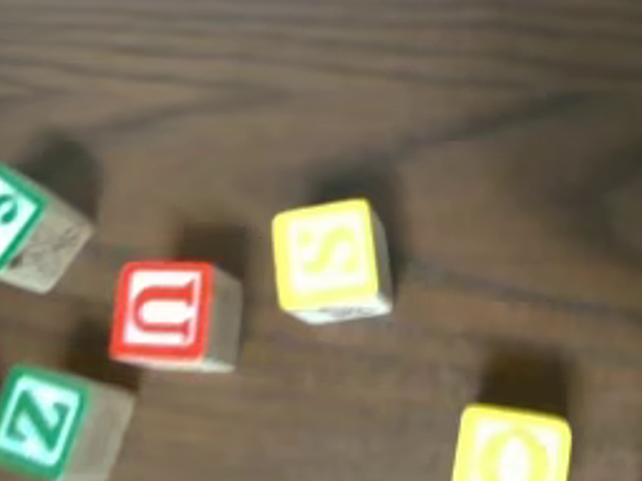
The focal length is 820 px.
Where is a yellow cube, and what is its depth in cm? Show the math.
Location: (512, 469)
Edges: (457, 460), (567, 477)
Apparent size = √((567 − 457)² + (477 − 460)²) = 111 px
True size ≈ 2.9 cm
Distance = focal length × true size / apparent size = 820 × 2.9 / 111 = 21.4 cm
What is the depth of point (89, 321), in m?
0.286
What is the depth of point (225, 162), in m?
0.291
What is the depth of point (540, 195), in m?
0.268
